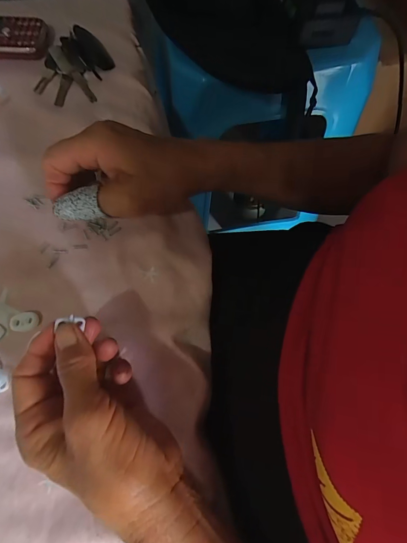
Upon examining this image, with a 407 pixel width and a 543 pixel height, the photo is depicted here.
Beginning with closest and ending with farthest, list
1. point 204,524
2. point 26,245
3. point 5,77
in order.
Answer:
point 204,524, point 26,245, point 5,77

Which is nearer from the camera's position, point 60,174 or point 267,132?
point 60,174

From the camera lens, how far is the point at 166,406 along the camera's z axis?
0.770 feet

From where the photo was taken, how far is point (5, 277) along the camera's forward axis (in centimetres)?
27.3

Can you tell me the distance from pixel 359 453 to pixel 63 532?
20.6 cm

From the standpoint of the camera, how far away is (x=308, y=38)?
383 millimetres

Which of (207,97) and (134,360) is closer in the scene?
(134,360)

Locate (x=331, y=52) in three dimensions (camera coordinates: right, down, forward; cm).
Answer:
(16.4, -28.1, 40.0)

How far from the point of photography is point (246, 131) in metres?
0.455

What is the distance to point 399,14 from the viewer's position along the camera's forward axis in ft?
1.685

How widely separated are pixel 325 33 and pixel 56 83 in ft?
1.065

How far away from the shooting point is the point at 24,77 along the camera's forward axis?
0.344 m

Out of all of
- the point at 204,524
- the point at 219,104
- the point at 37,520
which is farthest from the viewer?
the point at 219,104

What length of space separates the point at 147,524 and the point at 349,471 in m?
0.104

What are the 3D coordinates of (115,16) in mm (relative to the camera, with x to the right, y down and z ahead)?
(-107, -310, 381)

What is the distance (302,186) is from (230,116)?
202 millimetres

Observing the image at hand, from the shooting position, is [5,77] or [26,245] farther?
[5,77]

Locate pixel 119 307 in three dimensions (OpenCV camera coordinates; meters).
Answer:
(-0.071, 0.031, 0.263)

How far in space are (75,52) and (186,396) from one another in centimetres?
37.5

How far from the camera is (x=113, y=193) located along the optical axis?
230mm

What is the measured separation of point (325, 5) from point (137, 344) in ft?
1.383

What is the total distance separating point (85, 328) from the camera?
211mm

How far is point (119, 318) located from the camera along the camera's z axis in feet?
0.849
